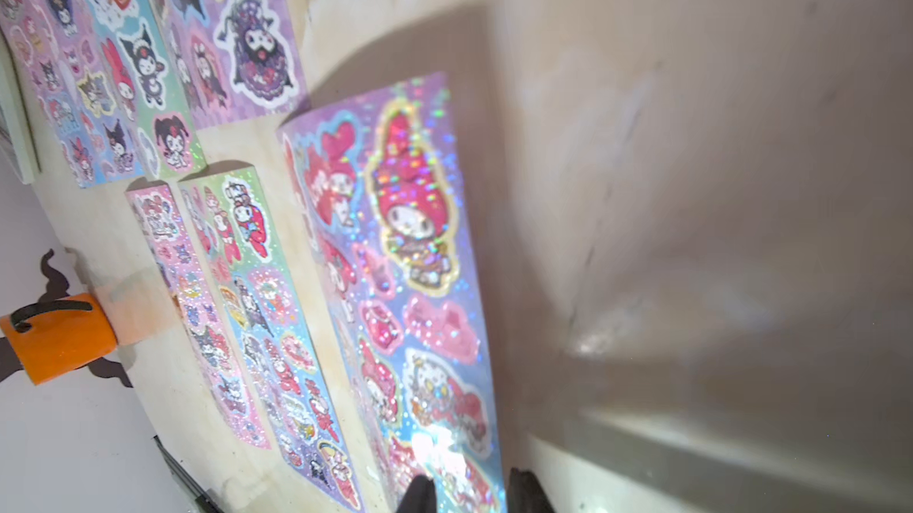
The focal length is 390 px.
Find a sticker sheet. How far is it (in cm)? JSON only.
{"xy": [226, 202], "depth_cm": 16.8}
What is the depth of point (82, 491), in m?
0.618
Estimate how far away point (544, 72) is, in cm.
6.9
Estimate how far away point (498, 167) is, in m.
0.082
